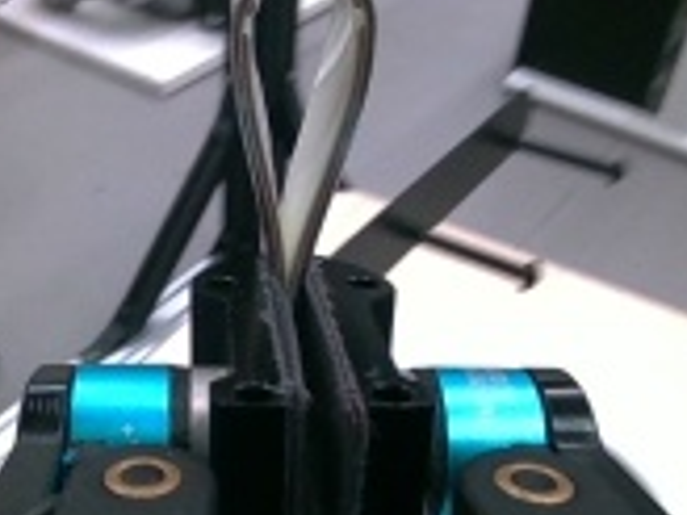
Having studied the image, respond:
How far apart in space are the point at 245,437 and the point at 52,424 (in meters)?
0.02

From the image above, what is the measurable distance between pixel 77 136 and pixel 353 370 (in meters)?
1.86

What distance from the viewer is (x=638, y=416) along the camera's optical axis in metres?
0.50

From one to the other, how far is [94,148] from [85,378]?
1807 mm

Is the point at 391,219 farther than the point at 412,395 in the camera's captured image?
Yes

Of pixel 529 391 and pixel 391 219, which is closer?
pixel 529 391

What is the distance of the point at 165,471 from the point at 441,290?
1.660ft

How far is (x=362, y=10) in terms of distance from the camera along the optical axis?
0.10m

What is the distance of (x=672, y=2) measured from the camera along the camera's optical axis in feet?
6.33

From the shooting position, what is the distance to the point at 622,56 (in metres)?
2.05

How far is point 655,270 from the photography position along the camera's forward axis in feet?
5.52

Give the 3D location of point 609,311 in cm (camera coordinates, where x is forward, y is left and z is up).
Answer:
(57.7, -15.6, -3.4)

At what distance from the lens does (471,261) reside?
0.27 meters

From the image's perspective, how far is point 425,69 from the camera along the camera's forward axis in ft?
7.42

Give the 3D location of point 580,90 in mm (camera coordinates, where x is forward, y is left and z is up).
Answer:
(2141, -511, 369)

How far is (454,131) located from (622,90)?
0.37 m

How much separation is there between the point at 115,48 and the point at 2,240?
0.74 meters

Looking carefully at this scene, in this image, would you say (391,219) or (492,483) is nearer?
(492,483)

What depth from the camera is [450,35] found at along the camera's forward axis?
2.43 metres

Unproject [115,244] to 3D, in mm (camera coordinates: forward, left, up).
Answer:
(1575, 406, 22)

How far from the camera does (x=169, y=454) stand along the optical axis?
73 millimetres
